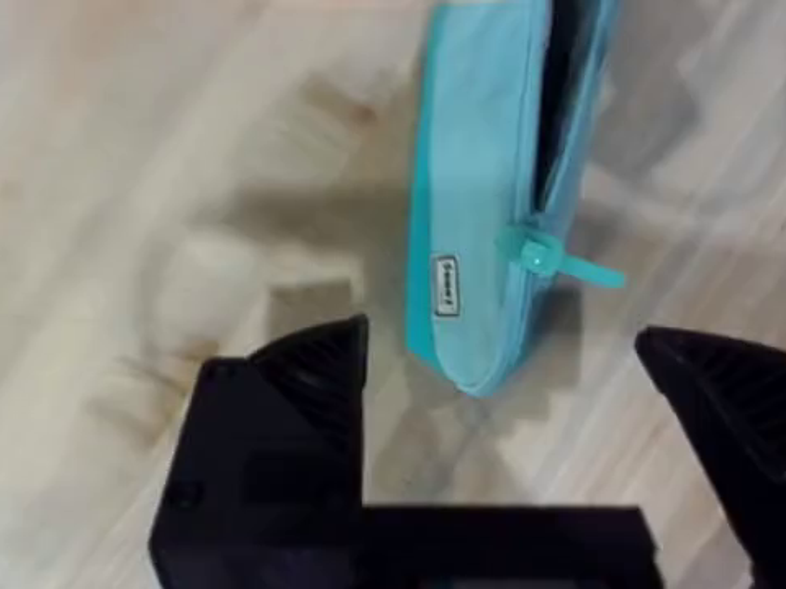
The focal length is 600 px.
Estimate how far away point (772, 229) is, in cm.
36.3
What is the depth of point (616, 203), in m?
0.352
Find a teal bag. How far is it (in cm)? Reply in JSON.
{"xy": [514, 51], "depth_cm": 25.3}
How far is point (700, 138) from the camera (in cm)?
35.3
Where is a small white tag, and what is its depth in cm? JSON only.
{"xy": [446, 262], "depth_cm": 29.0}
